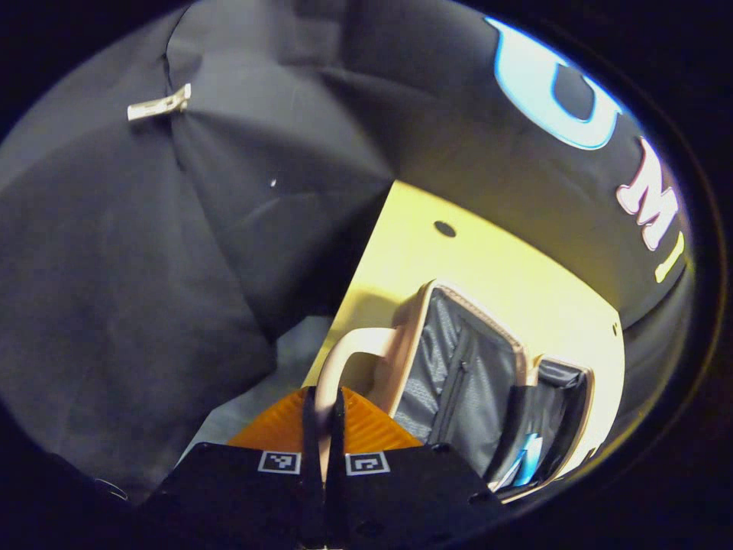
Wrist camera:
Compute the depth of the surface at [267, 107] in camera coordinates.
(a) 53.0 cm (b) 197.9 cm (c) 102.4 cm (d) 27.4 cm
(d) 27.4 cm
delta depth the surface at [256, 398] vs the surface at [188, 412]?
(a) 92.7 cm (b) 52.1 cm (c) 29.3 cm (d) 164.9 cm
(c) 29.3 cm
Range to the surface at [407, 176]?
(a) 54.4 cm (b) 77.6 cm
(a) 54.4 cm
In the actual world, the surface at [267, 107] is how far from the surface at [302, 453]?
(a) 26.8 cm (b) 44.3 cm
(b) 44.3 cm
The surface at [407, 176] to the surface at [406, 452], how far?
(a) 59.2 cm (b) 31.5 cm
(a) 59.2 cm
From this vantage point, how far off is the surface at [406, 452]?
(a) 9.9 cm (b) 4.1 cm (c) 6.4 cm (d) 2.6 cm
(c) 6.4 cm
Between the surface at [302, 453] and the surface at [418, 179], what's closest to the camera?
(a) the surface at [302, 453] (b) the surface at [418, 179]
(a) the surface at [302, 453]
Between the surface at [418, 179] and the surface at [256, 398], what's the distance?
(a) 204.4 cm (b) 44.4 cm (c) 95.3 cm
(c) 95.3 cm
